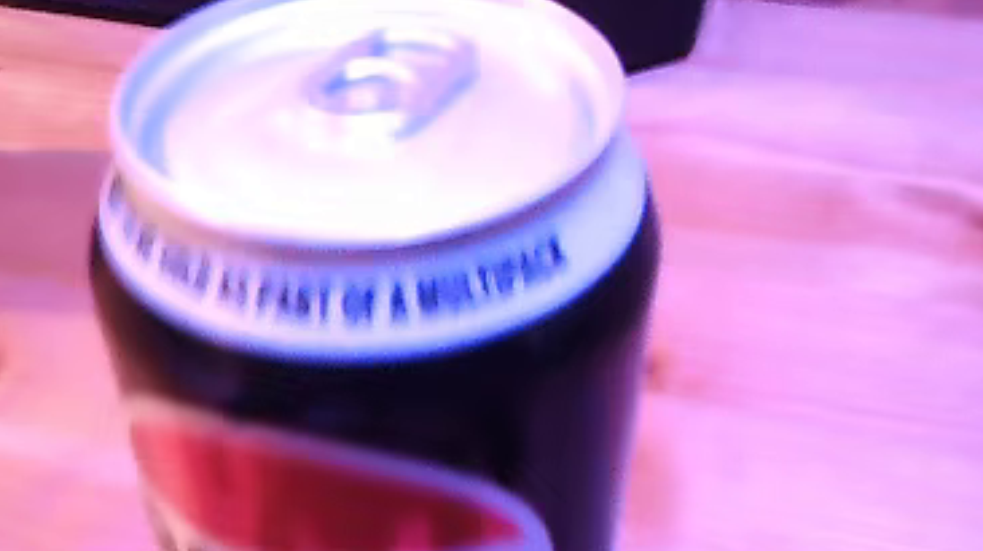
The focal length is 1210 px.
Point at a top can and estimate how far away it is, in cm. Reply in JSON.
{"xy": [371, 108], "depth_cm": 12.9}
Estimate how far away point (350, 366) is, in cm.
11.8
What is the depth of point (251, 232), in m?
0.117
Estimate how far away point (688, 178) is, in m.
0.321
